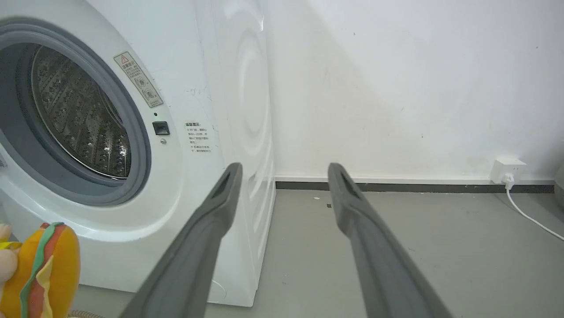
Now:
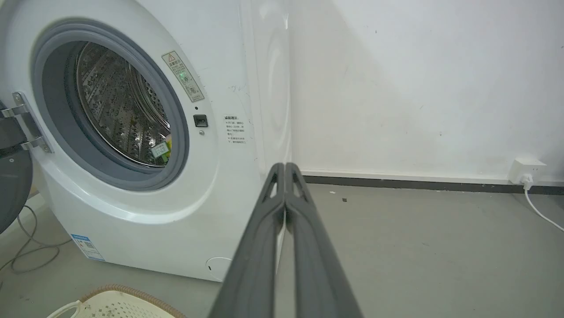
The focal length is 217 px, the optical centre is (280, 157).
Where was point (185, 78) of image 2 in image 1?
[141, 82]
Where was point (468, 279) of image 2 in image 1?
[455, 284]
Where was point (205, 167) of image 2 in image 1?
[170, 178]
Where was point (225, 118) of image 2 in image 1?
[186, 125]
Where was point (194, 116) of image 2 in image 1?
[154, 123]
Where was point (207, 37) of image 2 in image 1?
[160, 35]
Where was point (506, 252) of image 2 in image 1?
[491, 254]
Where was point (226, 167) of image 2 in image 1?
[191, 178]
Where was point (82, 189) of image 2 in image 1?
[40, 205]
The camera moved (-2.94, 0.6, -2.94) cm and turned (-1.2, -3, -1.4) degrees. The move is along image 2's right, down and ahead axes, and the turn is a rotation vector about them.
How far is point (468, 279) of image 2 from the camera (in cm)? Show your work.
In image 1: (455, 284)
Lens distortion: too large to triangulate
Depth by eye ≈ 57.4 cm
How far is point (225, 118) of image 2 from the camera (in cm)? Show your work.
In image 1: (186, 125)
Lens distortion: small
With the camera's turn undone = (186, 125) rotated by (1.2, 3, 1.4) degrees = (200, 119)
Shift in x = 200 - 225 = -25 px
Pixels from centre = 200 - 280 = -80 px
Depth = (focal length × move right - pixels from centre × move ahead) / shift = (217 × (-2.94) - (-80) × (-2.94)) / (-25) = (-637.98 - 235.2) / (-25) = -873.18 / (-25) = 34.9 cm
